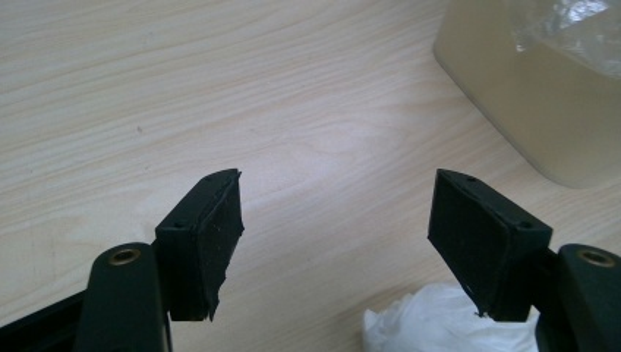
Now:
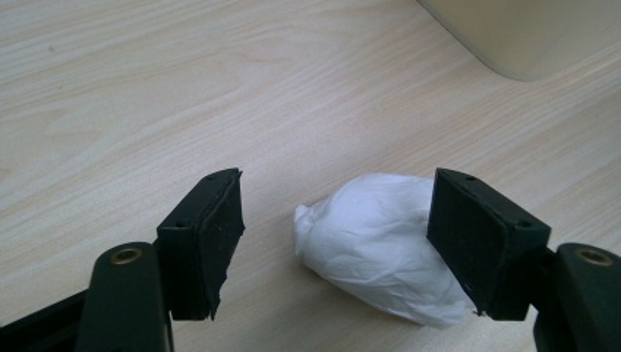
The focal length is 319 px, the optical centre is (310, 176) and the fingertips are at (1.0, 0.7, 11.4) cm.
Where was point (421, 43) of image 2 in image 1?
[474, 143]
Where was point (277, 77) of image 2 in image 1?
[341, 170]
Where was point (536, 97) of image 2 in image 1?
[587, 206]
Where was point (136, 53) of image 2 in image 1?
[213, 138]
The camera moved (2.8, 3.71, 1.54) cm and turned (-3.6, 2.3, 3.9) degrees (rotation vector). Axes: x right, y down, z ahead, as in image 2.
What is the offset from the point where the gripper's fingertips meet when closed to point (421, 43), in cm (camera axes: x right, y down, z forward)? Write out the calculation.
Match in image 1: (474, 143)
Lens distortion: small
Corrected for the turn = (474, 143) rotated by (3.6, -2.3, -3.9) degrees = (456, 113)
Shift in y = 113 - 43 = 70 px
Pixels from centre = 113 - 176 = -63 px
Depth = (focal length * move down - pixels from centre * move ahead) / shift = (319 * 3.71 - (-63) * 1.54) / 70 = (1183.49 - (-97.02)) / 70 = 1280.51 / 70 = 18.3 cm
Right of the camera = (x - centre x) * depth / focal length = (421 - 310) * 18.3 / 319 = 6.4 cm
Down from the camera = (y - centre y) * depth / focal length = (43 - 176) * 18.3 / 319 = -7.6 cm
Offset = (right, down, depth) - fingertips = (6.4, -7.6, 18.3) - (1.0, 0.7, 11.4) = (5.4, -8.3, 6.9) cm
Between the fingers? no
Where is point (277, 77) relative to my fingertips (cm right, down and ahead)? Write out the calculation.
Match in image 1: (341, 170)
Lens distortion: small
Corrected for the turn = (341, 170) rotated by (3.6, -2.3, -3.9) degrees = (327, 148)
Shift in y = 148 - 77 = 71 px
Pixels from centre = 148 - 176 = -28 px
Depth = (focal length * move down - pixels from centre * move ahead) / shift = (319 * 3.71 - (-28) * 1.54) / 71 = (1183.49 - (-43.12)) / 71 = 1226.61 / 71 = 17.3 cm
Right of the camera = (x - centre x) * depth / focal length = (277 - 310) * 17.3 / 319 = -1.8 cm
Down from the camera = (y - centre y) * depth / focal length = (77 - 176) * 17.3 / 319 = -5.4 cm
Offset = (right, down, depth) - fingertips = (-1.8, -5.4, 17.3) - (1.0, 0.7, 11.4) = (-2.8, -6.1, 5.9) cm
Between the fingers? no
